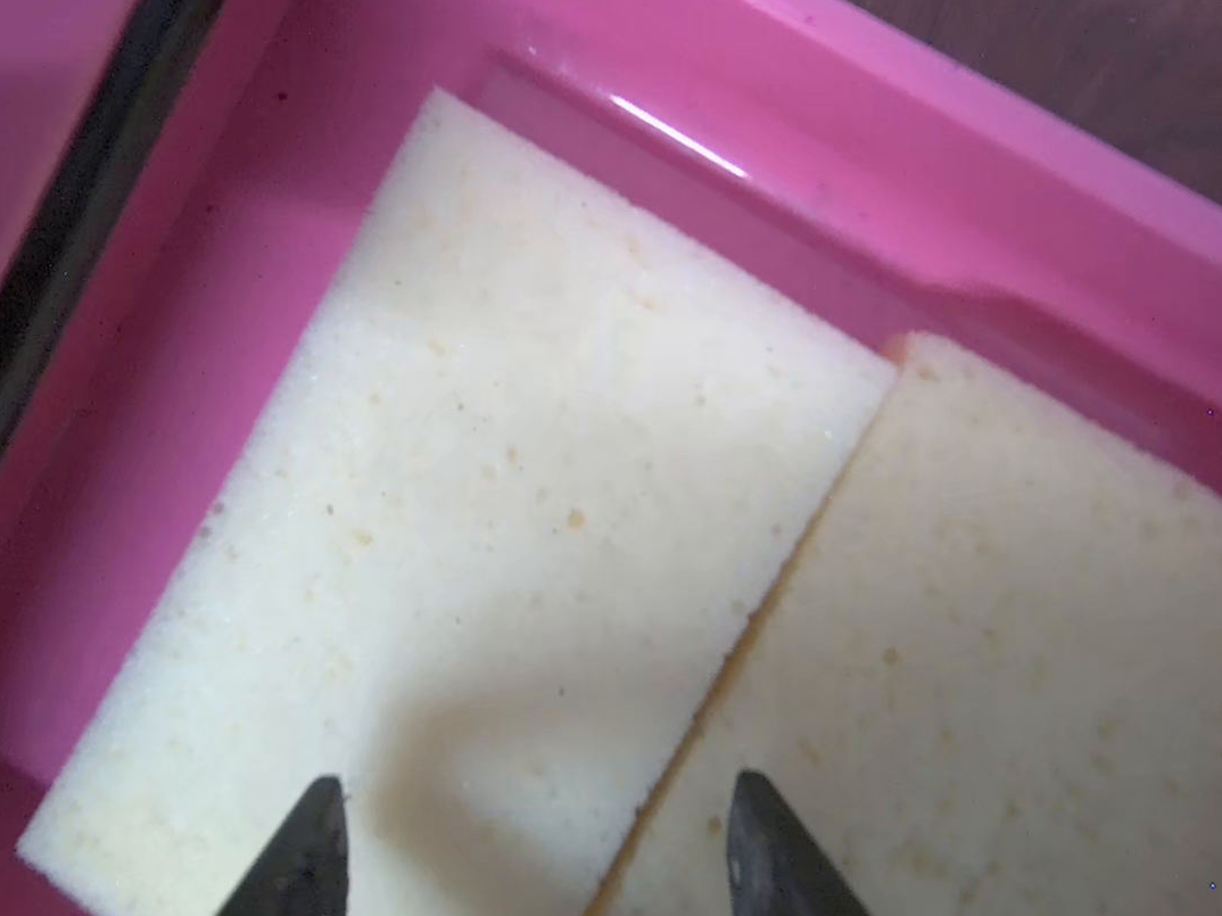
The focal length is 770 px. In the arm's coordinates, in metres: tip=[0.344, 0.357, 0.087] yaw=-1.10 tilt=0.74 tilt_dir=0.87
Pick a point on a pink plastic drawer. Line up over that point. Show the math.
Pink plastic drawer: pixel (964, 214)
Spot straight below the gripper: (562, 806)
Error right in the picture ≈ 0.056 m
Error up in the picture ≈ 0.072 m
Picture right, in the arm's axes = (cos(yaw), sin(yaw)) = (cos(-1.10), sin(-1.10)) = (0.454, -0.891)
Picture up, in the arm's axes = (-sin(yaw), cos(yaw)) = (0.891, 0.454)
Move = error right × picture right + error up × picture up = 0.056 × (0.454, -0.891) + 0.072 × (0.891, 0.454) = (0.090, -0.017) m
Target = tip + move = (0.344, 0.357) + (0.090, -0.017) = (0.434, 0.340) m
Length of the move = √(0.090² + (-0.017)²) = 0.092 m
Lined up before the move (within 0.02 m)? 0.092 ≥ 0.02, so no
